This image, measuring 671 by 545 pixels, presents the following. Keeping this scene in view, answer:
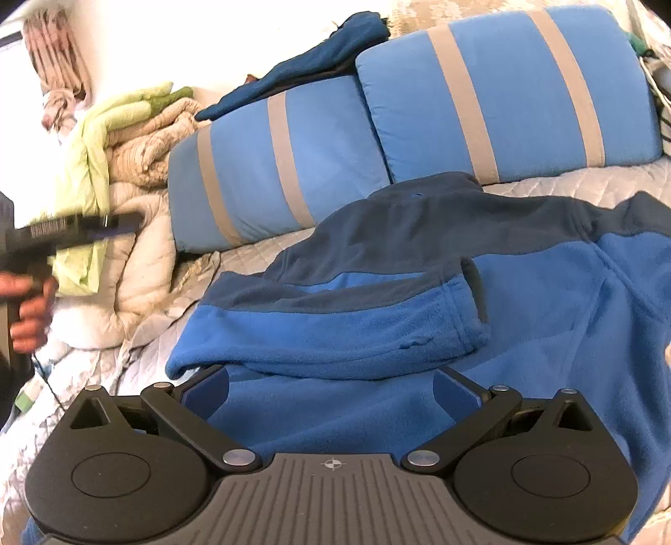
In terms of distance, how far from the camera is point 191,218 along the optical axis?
728 mm

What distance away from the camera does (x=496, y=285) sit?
0.283 metres

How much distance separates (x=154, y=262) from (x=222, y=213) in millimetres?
214

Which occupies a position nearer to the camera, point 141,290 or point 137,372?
point 137,372

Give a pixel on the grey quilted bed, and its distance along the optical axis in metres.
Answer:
(260, 252), 0.694 metres

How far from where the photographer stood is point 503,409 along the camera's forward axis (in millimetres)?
72

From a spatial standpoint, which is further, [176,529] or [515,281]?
[515,281]

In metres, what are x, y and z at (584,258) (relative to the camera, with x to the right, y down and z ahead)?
(0.254, -0.034, 0.240)

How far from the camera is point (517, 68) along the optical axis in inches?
14.26

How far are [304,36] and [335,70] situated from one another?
37.5 cm

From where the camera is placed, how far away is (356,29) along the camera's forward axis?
18.82 inches

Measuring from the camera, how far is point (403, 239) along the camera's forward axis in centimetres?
39.9

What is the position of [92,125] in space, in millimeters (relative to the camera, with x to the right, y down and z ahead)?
(-620, -432, 549)

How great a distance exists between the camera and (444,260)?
0.347 m

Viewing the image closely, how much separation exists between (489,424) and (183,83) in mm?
1337

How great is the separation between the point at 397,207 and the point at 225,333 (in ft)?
0.957

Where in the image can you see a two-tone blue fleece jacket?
(420, 302)

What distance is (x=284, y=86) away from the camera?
581mm

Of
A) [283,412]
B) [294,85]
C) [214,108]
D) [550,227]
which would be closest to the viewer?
[283,412]
